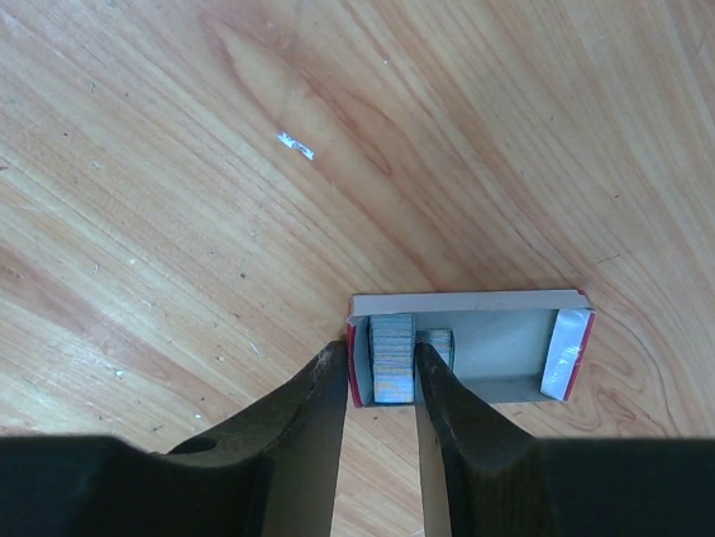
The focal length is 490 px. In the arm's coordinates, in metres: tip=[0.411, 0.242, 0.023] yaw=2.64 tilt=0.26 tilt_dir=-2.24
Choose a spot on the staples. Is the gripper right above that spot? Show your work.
Staples: pixel (394, 357)
Going straight down, the gripper lands at: (380, 355)
Gap right in the picture ≈ 0.005 m
Gap up in the picture ≈ 0.002 m
Picture right, in the arm's axes = (cos(yaw), sin(yaw)) = (cos(2.64), sin(2.64)) = (-0.877, 0.481)
Picture up, in the arm's axes = (-sin(yaw), cos(yaw)) = (-0.481, -0.877)
Move = gap right · picture right + gap up · picture up = 0.005 · (-0.877, 0.481) + 0.002 · (-0.481, -0.877) = (-0.005, 0.001) m
New position = tip + move = (0.411, 0.242) + (-0.005, 0.001) = (0.406, 0.243) m
Length of the move = √((-0.005)² + 0.001²) = 0.005 m
Lined up (within 0.02 m)? 0.005 < 0.02, so yes
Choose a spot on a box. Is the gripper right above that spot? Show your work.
Box: pixel (494, 303)
Going straight down, the gripper lands at: (380, 355)
Gap right in the picture ≈ 0.033 m
Gap up in the picture ≈ 0.019 m
Picture right, in the arm's axes = (cos(yaw), sin(yaw)) = (cos(2.64), sin(2.64)) = (-0.877, 0.481)
Picture up, in the arm's axes = (-sin(yaw), cos(yaw)) = (-0.481, -0.877)
Move = gap right · picture right + gap up · picture up = 0.033 · (-0.877, 0.481) + 0.019 · (-0.481, -0.877) = (-0.038, -0.001) m
New position = tip + move = (0.411, 0.242) + (-0.038, -0.001) = (0.373, 0.241) m
Length of the move = √((-0.038)² + (-0.001)²) = 0.038 m
Lined up (within 0.02 m)? 0.038 ≥ 0.02, so no
